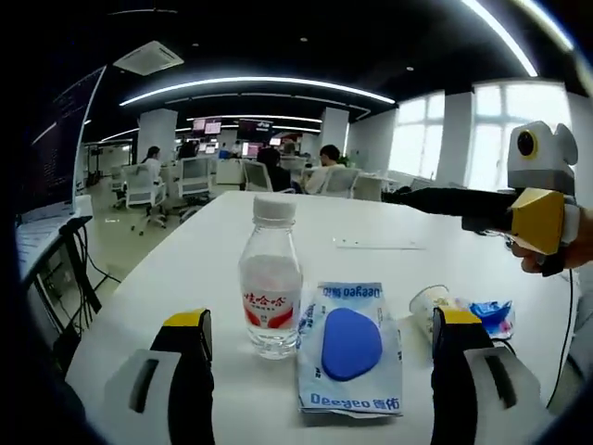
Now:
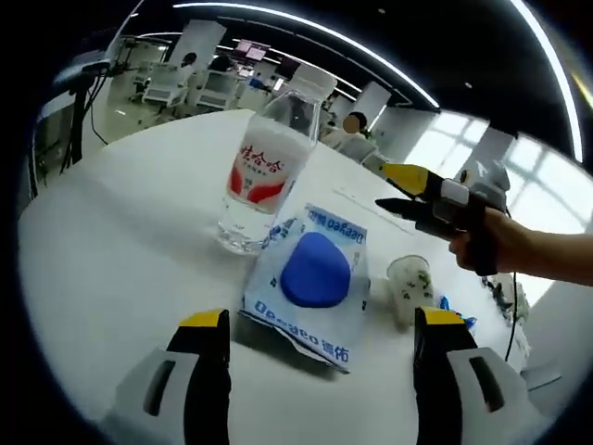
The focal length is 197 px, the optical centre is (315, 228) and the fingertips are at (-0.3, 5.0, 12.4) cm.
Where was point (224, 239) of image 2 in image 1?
[264, 351]
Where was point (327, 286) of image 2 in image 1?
[363, 352]
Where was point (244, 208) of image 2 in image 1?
[269, 332]
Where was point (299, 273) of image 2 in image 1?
[336, 353]
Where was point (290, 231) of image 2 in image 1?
[314, 318]
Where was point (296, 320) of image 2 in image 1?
[347, 394]
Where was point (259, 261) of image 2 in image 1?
[300, 361]
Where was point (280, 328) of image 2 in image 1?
[336, 408]
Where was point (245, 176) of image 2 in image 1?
[259, 314]
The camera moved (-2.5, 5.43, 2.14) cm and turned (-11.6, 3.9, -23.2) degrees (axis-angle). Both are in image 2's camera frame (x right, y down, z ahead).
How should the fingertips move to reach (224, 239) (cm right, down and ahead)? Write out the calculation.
Same point in image 1: (264, 351)
Lens distortion: too large to triangulate
Estimated depth: about 17.8 cm
Right of the camera: about -9.0 cm
Down from the camera: about 1.0 cm
From the fingertips = (right, down, depth) - fingertips = (-9.0, 1.0, 17.8) - (-0.3, 5.0, 12.4) = (-8.7, -4.0, 5.4) cm
Between the fingers? no
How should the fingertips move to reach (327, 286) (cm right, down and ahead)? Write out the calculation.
Same point in image 1: (363, 352)
Lens distortion: too large to triangulate
Estimated depth: about 19.6 cm
Right of the camera: about 1.2 cm
Down from the camera: about 6.0 cm
From the fingertips = (right, down, depth) - fingertips = (1.2, 6.0, 19.6) - (-0.3, 5.0, 12.4) = (1.5, 1.0, 7.2) cm
Between the fingers? no
